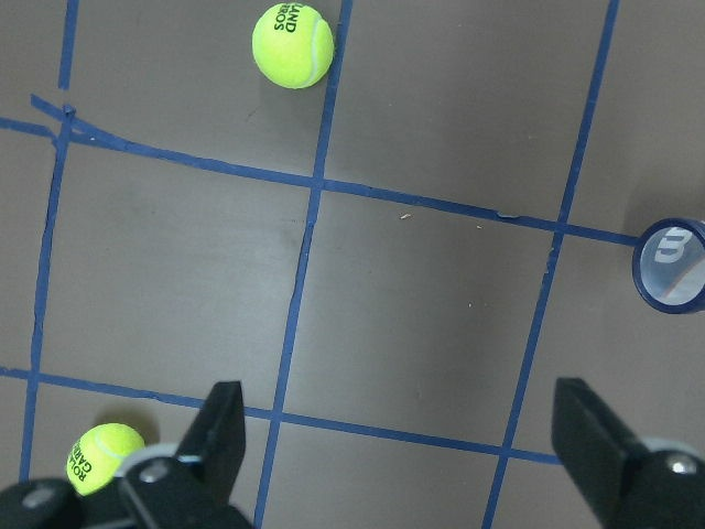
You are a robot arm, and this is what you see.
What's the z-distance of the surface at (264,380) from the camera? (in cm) approx. 51.4 cm
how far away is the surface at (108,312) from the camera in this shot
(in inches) approx. 19.6 in
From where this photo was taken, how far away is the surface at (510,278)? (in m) approx. 0.507 m
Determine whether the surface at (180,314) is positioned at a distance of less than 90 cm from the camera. yep
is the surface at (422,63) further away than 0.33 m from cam yep
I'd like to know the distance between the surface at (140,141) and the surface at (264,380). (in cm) approx. 25.6 cm
